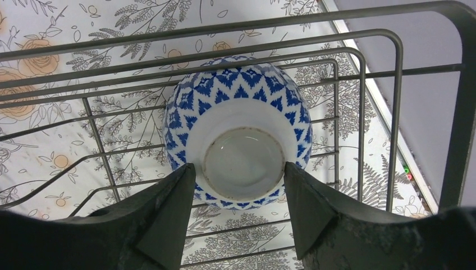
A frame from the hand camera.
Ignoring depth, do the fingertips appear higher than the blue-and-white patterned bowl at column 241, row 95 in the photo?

No

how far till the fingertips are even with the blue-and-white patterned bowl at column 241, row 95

Roughly 1.1 inches

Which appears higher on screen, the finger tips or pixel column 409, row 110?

Pixel column 409, row 110

